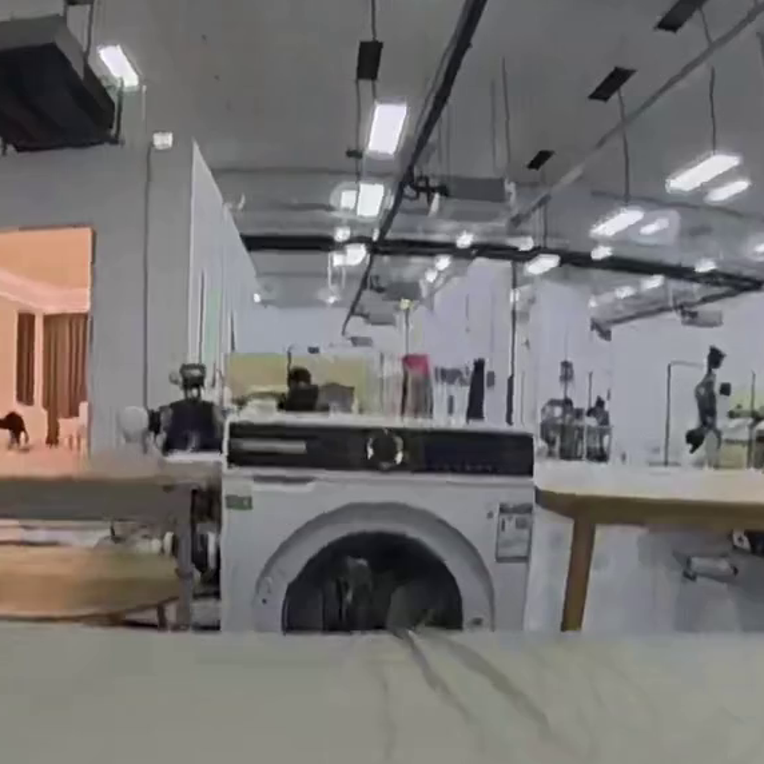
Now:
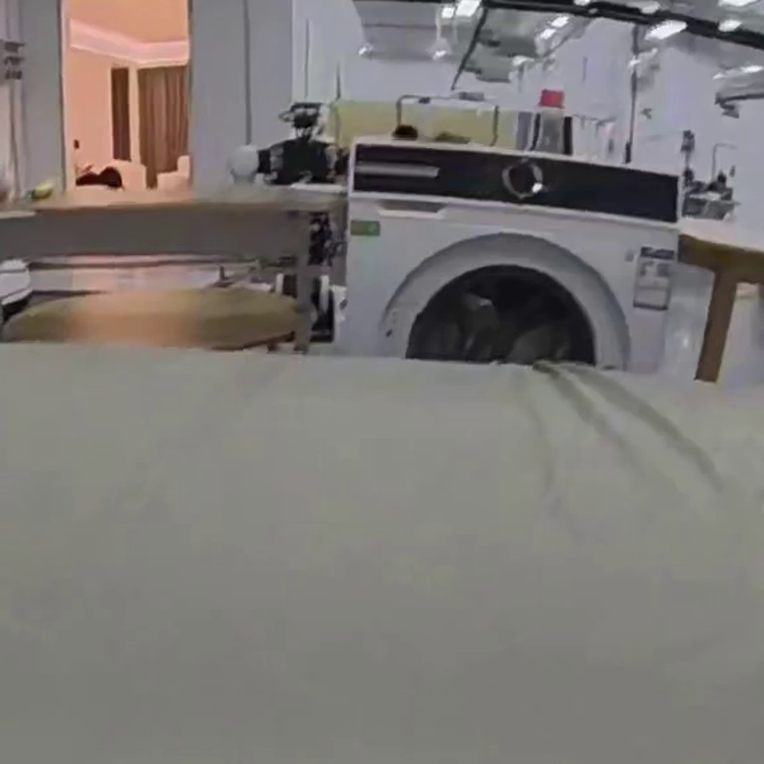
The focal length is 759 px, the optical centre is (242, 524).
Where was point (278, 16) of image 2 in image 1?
[175, 268]
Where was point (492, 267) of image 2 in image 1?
[360, 534]
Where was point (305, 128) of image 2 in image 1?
[193, 389]
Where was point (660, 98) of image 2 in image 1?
[538, 329]
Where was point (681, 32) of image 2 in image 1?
[556, 265]
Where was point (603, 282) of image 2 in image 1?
[466, 541]
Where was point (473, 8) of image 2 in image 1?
[361, 256]
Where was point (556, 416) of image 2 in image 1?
[408, 686]
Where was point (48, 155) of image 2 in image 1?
out of view
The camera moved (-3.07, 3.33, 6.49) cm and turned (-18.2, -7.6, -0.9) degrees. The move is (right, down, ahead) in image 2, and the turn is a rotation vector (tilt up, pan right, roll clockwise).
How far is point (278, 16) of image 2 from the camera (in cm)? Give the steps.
Match in image 1: (175, 268)
Lens distortion: too large to triangulate
Depth: about 515.4 cm
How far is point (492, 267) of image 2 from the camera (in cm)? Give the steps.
Match in image 1: (360, 534)
Lens distortion: too large to triangulate
Depth: about 121.1 cm
